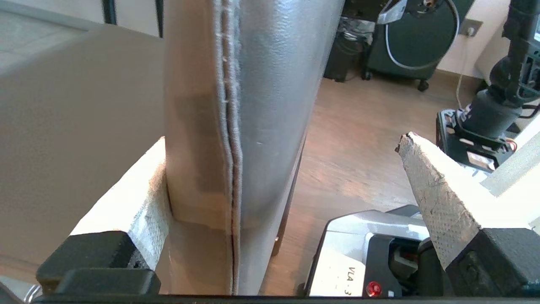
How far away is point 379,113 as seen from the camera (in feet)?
5.099

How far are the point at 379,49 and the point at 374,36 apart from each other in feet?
0.311

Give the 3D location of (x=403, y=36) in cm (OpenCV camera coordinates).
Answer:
(76.8, -68.9, 159.0)

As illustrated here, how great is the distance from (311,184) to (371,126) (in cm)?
58.7

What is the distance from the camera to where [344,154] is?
1250 mm

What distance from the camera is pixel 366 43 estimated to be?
1.626 m

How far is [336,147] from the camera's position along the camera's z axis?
1.275 m

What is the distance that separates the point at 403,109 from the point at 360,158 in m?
0.604

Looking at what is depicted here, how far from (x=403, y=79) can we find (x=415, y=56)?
271mm

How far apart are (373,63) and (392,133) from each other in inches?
20.61

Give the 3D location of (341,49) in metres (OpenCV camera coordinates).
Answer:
(0.405, -0.604, 1.572)

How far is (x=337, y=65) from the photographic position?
1.645 meters

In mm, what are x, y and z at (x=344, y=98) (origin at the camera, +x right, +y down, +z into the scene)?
(428, -327, 1598)

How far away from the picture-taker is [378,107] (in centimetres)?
158.7

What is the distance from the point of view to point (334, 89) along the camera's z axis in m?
1.645

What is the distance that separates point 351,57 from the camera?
1.603 meters

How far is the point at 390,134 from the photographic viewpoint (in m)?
1.436

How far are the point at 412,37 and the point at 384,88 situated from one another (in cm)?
32.3
